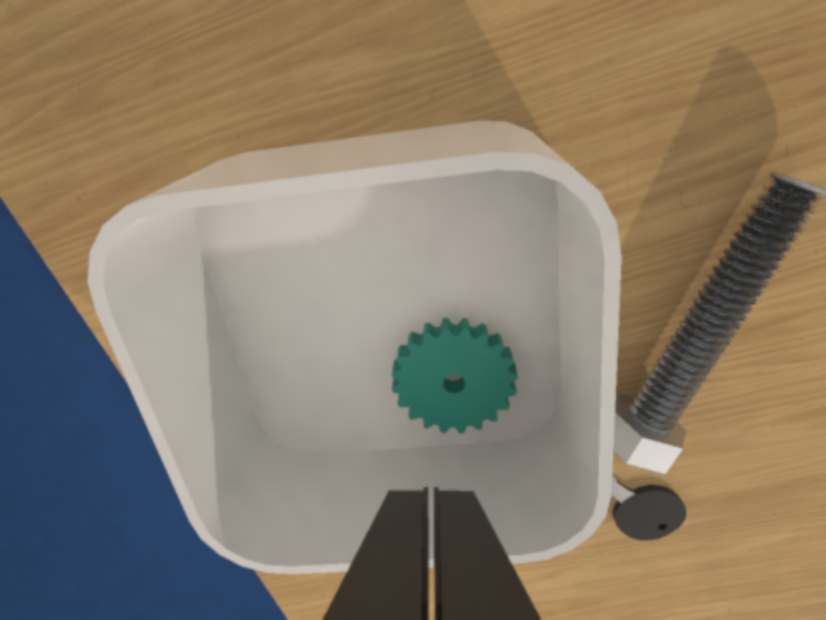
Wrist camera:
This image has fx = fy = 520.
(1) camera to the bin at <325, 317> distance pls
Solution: 182 mm
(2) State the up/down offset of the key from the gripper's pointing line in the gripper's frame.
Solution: down 99 mm
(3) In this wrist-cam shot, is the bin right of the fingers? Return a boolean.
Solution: false
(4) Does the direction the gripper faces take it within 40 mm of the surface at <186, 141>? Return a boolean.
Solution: false
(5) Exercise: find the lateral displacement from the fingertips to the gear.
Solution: right 9 mm
